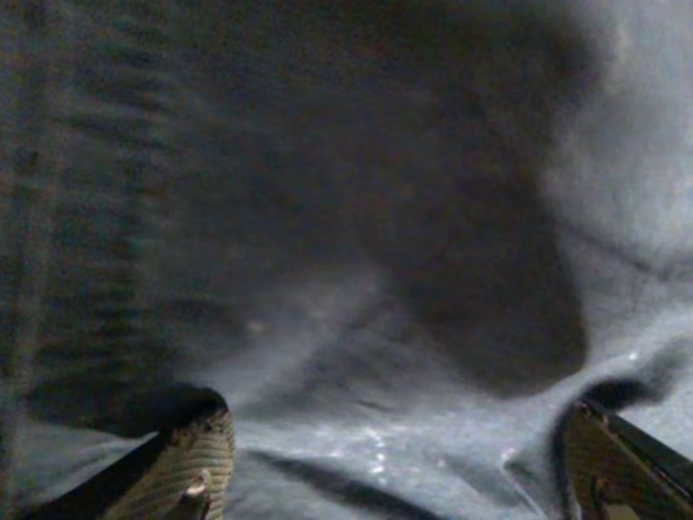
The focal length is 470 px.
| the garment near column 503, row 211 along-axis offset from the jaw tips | 3.0 centimetres. |
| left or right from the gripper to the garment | Right. |
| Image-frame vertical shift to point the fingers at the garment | Up. |
